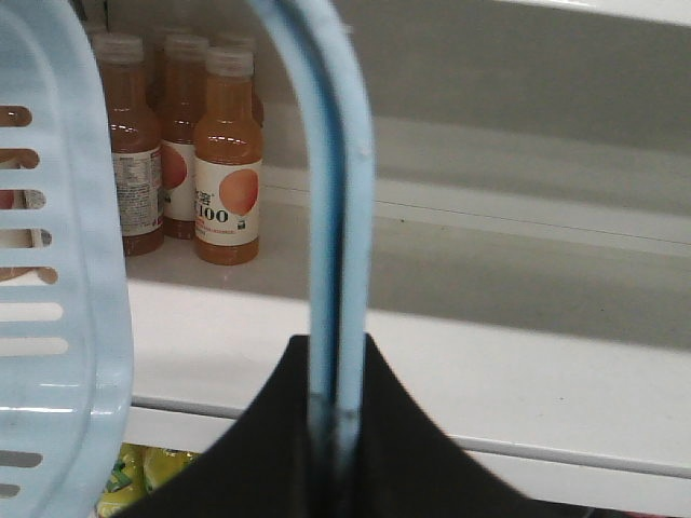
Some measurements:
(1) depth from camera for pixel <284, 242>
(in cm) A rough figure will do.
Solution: 60 cm
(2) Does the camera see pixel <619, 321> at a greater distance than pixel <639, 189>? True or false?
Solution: false
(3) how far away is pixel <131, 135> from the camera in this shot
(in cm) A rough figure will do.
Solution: 50 cm
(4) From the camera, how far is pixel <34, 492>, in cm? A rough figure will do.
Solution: 21 cm
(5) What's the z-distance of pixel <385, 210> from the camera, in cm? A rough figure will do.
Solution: 69 cm
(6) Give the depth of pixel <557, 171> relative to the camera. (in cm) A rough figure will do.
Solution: 62 cm
